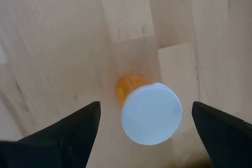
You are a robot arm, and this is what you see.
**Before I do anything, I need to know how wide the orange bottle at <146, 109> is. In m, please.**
0.041

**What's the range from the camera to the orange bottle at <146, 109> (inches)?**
4.0

